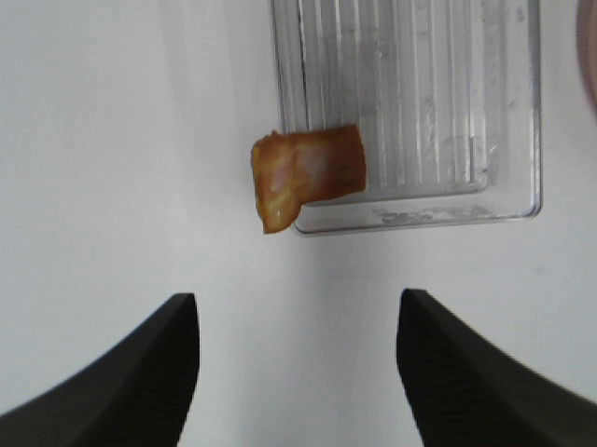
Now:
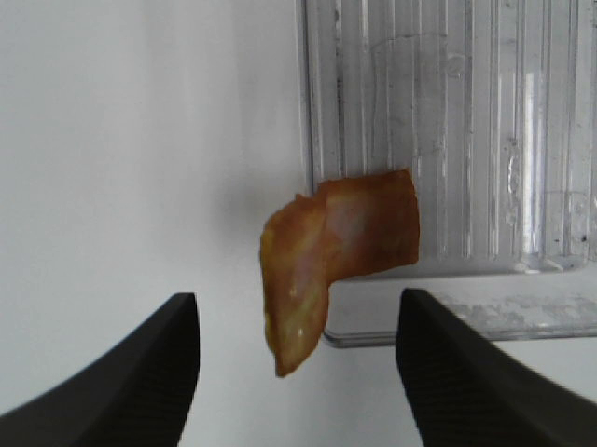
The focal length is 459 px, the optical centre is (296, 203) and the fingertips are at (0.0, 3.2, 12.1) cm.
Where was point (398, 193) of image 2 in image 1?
[349, 141]
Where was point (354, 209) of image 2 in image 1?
[318, 153]
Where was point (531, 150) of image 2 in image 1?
[442, 108]
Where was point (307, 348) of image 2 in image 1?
[283, 224]
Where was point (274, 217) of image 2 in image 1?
[258, 141]
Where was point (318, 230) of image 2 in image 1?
[289, 157]
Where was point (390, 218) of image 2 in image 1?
[344, 159]
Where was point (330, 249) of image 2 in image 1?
[301, 180]
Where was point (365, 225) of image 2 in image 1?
[326, 165]
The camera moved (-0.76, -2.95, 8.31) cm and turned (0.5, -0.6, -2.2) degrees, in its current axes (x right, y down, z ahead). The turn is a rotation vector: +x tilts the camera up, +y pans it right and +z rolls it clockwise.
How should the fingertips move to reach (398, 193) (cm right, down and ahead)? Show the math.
In image 1: (349, 141)
Lens distortion: small
With the camera's turn undone = (349, 141) rotated by (-0.5, 0.6, 2.2) degrees = (356, 147)
Parallax in y = 147 − 193 = -46 px
Pixels from centre = 147 − 203 = -56 px
Depth = (focal length × move down − pixels from centre × move ahead) / parallax = (459 × (-2.95) − (-56) × 8.31) / (-46) = (-1354.05 − (-465.36)) / (-46) = -888.69 / (-46) = 19.3 cm
Right of the camera = (x − centre x) × depth / focal length = (398 − 296) × 19.3 / 459 = 4.3 cm
Down from the camera = (y − centre y) × depth / focal length = (193 − 203) × 19.3 / 459 = -0.4 cm
Offset = (right, down, depth) − fingertips = (4.3, -0.4, 19.3) − (0.0, 3.2, 12.1) = (4.3, -3.6, 7.2) cm
Between the fingers? no
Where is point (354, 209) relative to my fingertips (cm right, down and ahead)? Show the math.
In image 1: (318, 153)
Lens distortion: small
With the camera's turn undone = (318, 153) rotated by (-0.5, 0.6, 2.2) degrees = (325, 158)
Parallax in y = 158 − 209 = -51 px
Pixels from centre = 158 − 203 = -45 px
Depth = (focal length × move down − pixels from centre × move ahead) / parallax = (459 × (-2.95) − (-45) × 8.31) / (-51) = (-1354.05 − (-373.95)) / (-51) = -980.1 / (-51) = 19.2 cm
Right of the camera = (x − centre x) × depth / focal length = (354 − 296) × 19.2 / 459 = 2.4 cm
Down from the camera = (y − centre y) × depth / focal length = (209 − 203) × 19.2 / 459 = 0.3 cm
Offset = (right, down, depth) − fingertips = (2.4, 0.3, 19.2) − (0.0, 3.2, 12.1) = (2.4, -2.9, 7.1) cm
Between the fingers? no
